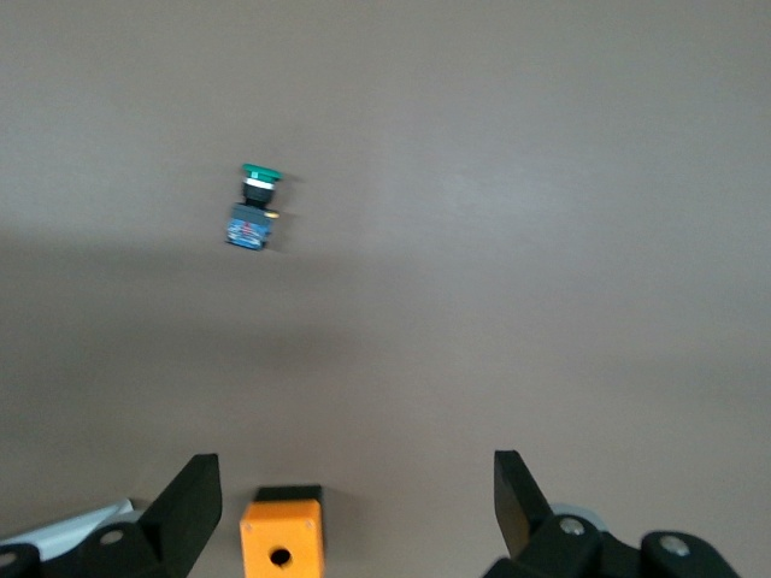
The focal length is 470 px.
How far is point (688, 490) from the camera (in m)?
0.509
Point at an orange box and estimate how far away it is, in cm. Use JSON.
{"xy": [282, 541], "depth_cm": 45.1}
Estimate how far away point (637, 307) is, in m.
0.480
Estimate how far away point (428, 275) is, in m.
0.475
